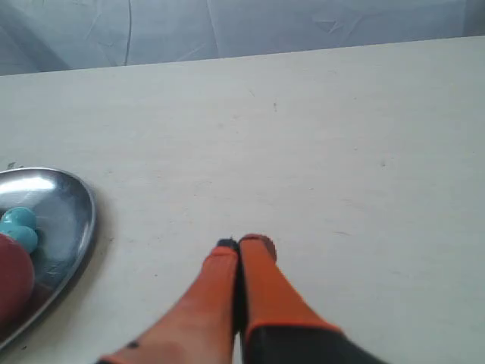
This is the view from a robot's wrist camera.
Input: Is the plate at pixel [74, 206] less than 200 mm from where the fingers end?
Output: no
